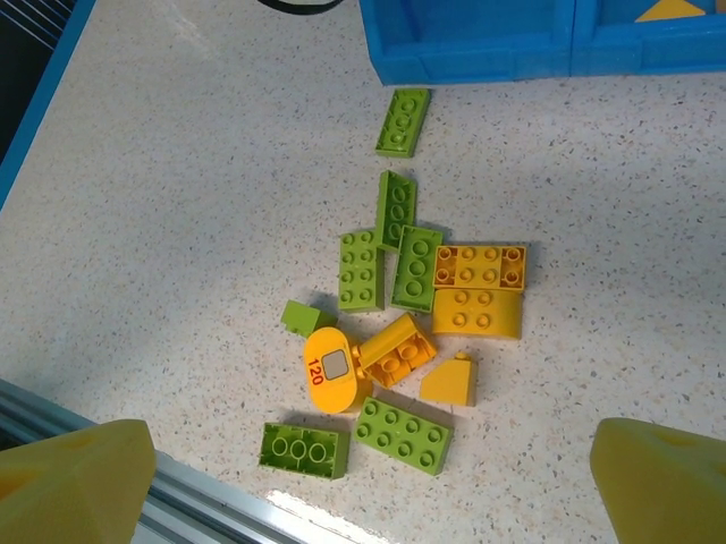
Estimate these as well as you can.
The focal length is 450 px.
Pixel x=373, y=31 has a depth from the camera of 34.7 centimetres.
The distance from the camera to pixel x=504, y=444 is 29.3 centimetres.
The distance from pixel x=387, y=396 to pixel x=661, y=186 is 24.3 centimetres.
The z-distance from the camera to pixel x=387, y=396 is 33.2 centimetres.
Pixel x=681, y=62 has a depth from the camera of 29.4 centimetres.
